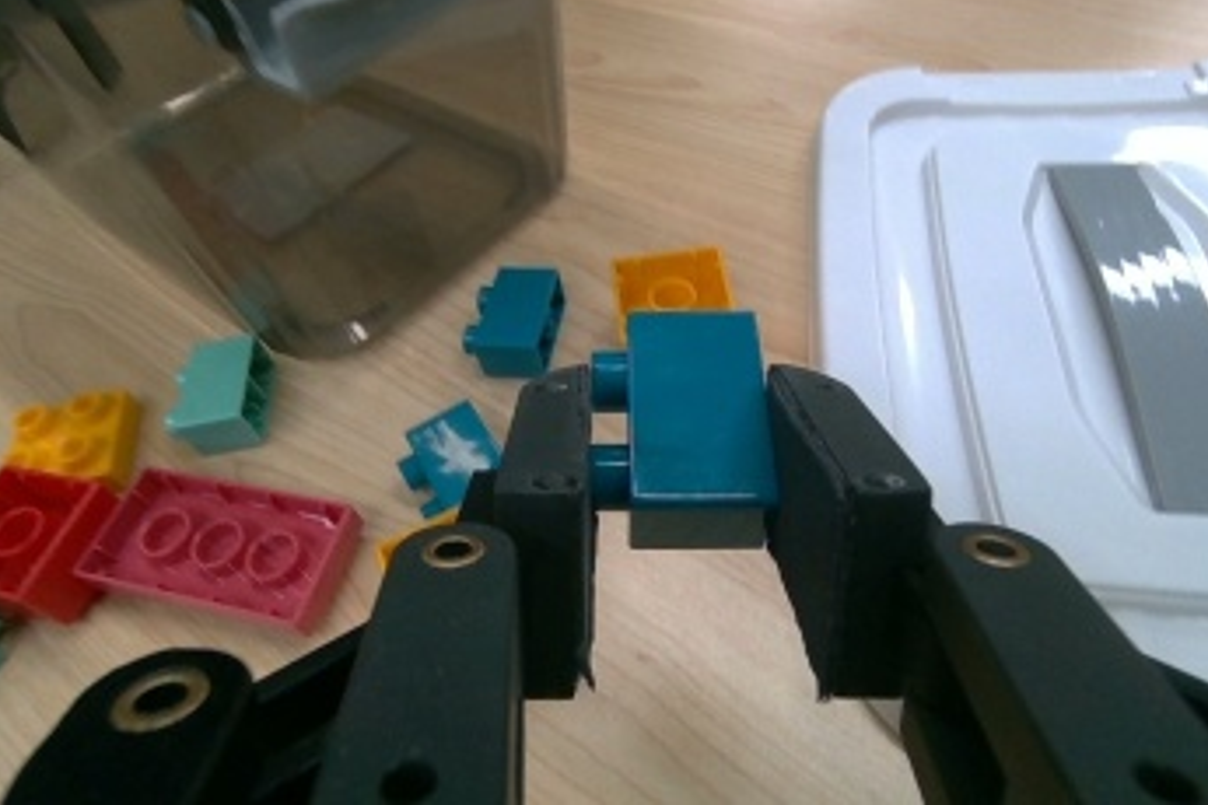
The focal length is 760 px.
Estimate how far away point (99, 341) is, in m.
0.255
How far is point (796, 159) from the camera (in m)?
0.274
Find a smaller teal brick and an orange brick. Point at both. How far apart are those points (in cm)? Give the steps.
Smaller teal brick: pixel (516, 313), depth: about 22.1 cm
Orange brick: pixel (674, 288), depth: about 21.3 cm
Gap in the image plane: about 4.5 cm
Depth gap = 22.1 - 21.3 = 0.8 cm
Distance = sqrt(gap in the image plane^2 + depth gap^2) = sqrt(4.5^2 + 0.8^2) = 4.6 cm
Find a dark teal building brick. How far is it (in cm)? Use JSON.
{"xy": [695, 425], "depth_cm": 10.0}
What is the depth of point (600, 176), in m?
0.279
